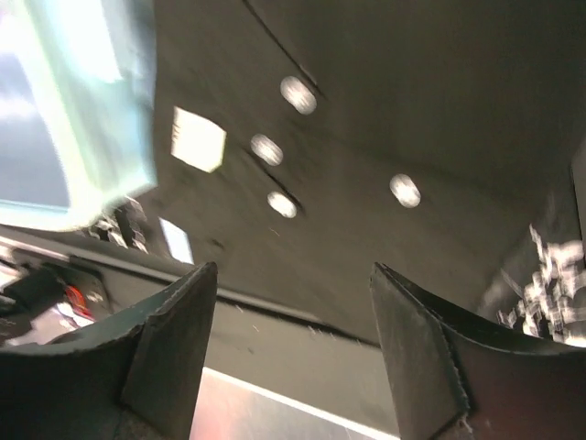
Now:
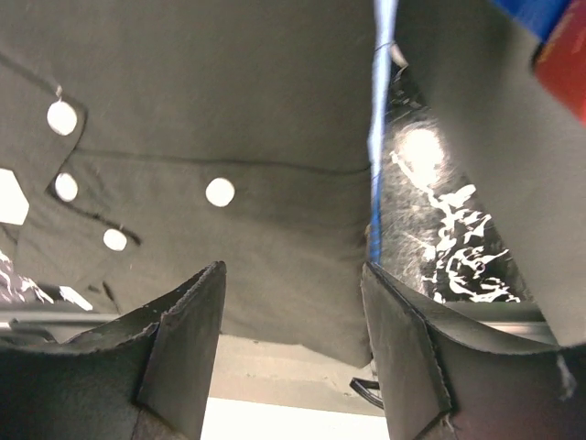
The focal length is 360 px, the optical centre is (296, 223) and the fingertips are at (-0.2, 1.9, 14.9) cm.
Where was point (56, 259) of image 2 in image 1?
[212, 206]
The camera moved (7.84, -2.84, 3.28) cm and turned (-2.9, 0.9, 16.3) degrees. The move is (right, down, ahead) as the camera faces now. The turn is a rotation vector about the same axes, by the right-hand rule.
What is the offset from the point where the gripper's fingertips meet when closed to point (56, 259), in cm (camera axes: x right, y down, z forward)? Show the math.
Same point in image 1: (212, 206)
Lens distortion: small
Corrected for the turn = (212, 206) rotated by (2.9, -0.9, -16.3) degrees = (202, 213)
Disparity in x = 202 - 56 = 146 px
Pixels from centre = 202 - 296 = -94 px
Depth = (focal length * move right - pixels from centre * move ahead) / disparity = (360 * 7.84 - (-94) * 3.28) / 146 = (2822.4 - (-308.32)) / 146 = 3130.72 / 146 = 21.4 cm
Right of the camera ~ -14.5 cm
Down from the camera ~ 2.2 cm
From the fingertips = (right, down, depth) - fingertips = (-14.5, 2.2, 21.4) - (-0.2, 1.9, 14.9) = (-14.3, 0.3, 6.5) cm
Between the fingers? no
